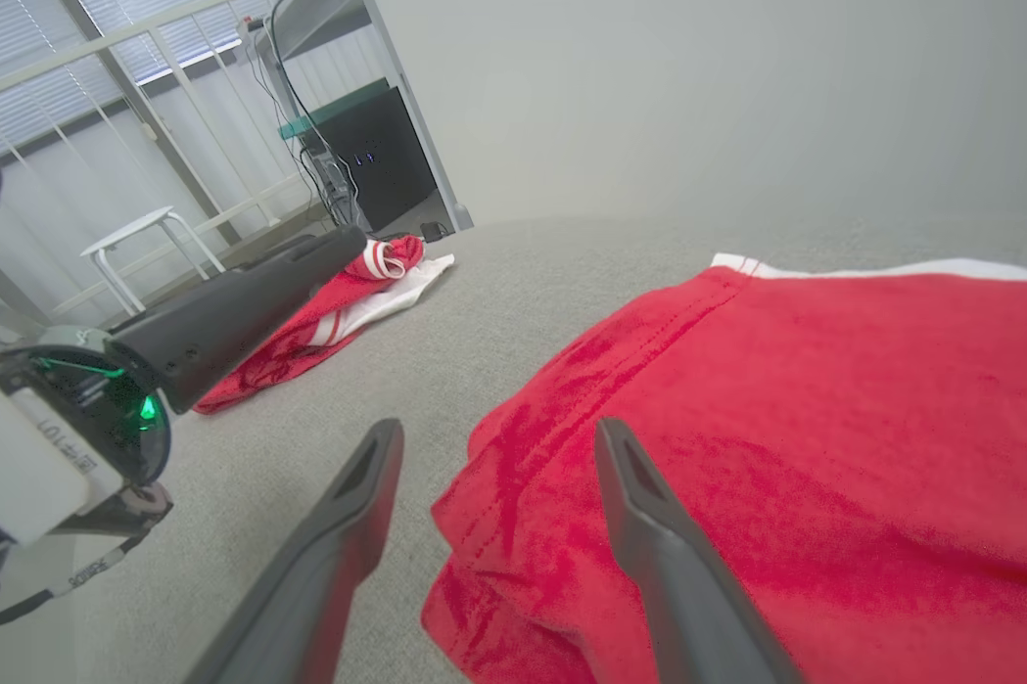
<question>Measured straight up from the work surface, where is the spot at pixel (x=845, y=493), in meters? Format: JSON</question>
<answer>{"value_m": 0.045}</answer>
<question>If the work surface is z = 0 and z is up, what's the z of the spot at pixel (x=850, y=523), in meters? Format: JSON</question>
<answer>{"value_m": 0.044}</answer>
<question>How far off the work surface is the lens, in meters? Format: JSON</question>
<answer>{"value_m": 0.138}</answer>
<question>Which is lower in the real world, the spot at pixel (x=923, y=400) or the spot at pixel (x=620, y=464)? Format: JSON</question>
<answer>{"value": "spot at pixel (x=923, y=400)"}</answer>
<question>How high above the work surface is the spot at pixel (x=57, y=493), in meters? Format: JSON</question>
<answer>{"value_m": 0.103}</answer>
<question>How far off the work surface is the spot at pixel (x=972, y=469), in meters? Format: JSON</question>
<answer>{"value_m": 0.044}</answer>
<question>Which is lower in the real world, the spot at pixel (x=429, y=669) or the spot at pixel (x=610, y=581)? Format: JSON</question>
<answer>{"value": "spot at pixel (x=429, y=669)"}</answer>
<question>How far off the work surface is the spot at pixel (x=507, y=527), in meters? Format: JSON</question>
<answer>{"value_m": 0.048}</answer>
